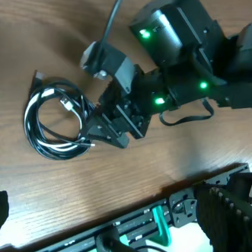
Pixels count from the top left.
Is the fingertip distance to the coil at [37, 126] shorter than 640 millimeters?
Yes

